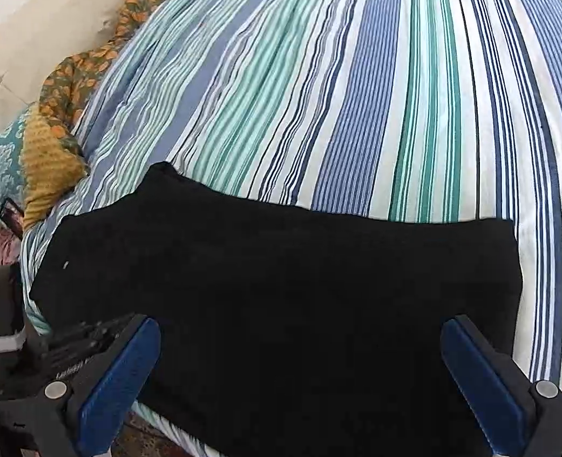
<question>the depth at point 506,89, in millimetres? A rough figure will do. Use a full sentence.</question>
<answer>The distance between the lens and point 506,89 is 194 mm.</answer>
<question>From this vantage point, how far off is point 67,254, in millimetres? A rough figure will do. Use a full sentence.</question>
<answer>Along the camera's viewing axis, point 67,254 is 449 mm out.</answer>
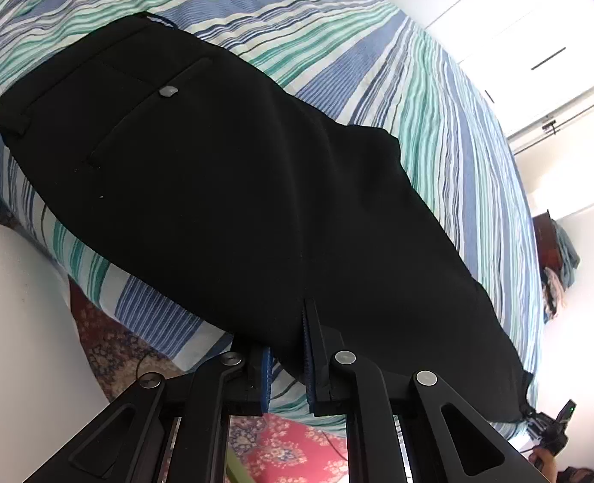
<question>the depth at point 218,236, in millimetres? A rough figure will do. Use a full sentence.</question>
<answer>The distance between the lens and point 218,236 is 123 mm.</answer>
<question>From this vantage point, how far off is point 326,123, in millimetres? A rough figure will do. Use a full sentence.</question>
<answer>Along the camera's viewing axis, point 326,123 is 241 mm out.</answer>
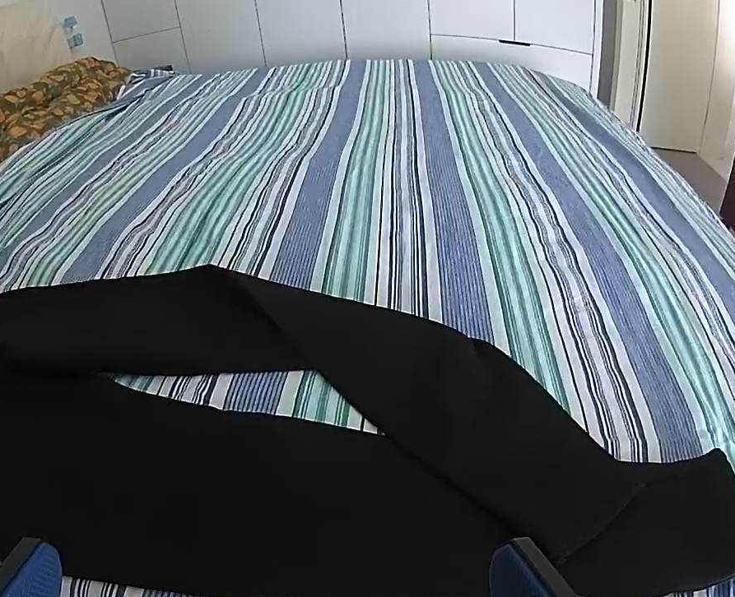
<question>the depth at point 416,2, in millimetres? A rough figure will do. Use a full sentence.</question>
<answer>The distance between the lens and point 416,2 is 2079 mm.</answer>
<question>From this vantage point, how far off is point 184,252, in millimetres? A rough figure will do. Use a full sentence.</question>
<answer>Along the camera's viewing axis, point 184,252 is 672 mm out.</answer>
